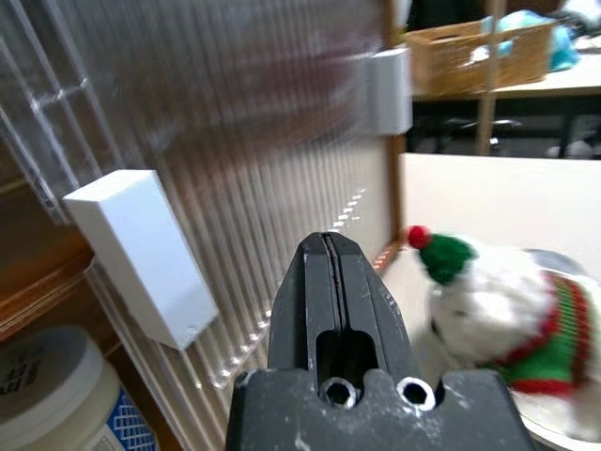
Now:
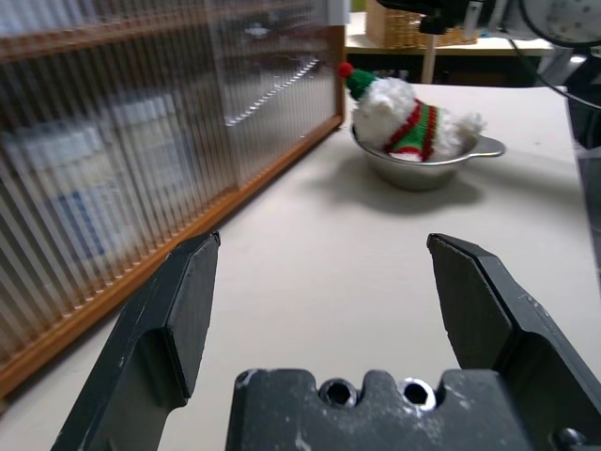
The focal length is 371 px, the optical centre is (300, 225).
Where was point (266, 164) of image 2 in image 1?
hidden
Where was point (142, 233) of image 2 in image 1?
out of view
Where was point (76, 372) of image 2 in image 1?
out of view
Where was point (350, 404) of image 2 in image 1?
on the gripper
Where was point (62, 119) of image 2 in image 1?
out of view
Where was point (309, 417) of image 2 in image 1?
on the gripper
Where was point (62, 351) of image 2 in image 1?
out of view
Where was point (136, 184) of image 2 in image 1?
out of view
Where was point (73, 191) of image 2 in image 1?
out of view
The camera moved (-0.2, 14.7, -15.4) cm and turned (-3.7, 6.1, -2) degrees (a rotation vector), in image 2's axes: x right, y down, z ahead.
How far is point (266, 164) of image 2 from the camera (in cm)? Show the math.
Match in image 1: hidden, so can't triangulate
Depth ≈ 38.4 cm
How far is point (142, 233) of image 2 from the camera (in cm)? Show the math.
Match in image 1: out of view, so can't triangulate
Depth ≈ 27.2 cm
